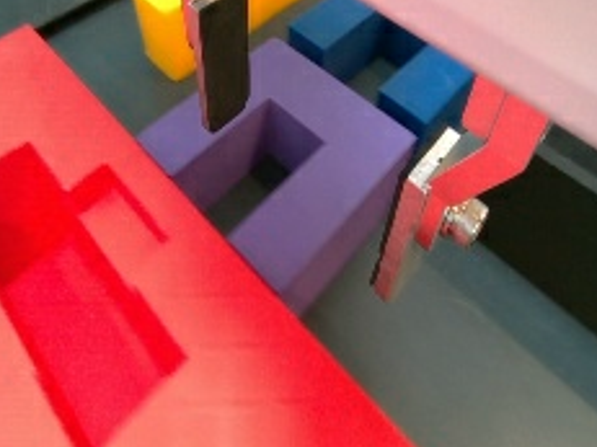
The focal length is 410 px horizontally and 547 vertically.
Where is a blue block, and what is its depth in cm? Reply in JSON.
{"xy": [339, 34], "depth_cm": 24.3}
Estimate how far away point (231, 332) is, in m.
0.12
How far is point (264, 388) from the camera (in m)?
0.11
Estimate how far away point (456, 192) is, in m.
0.11
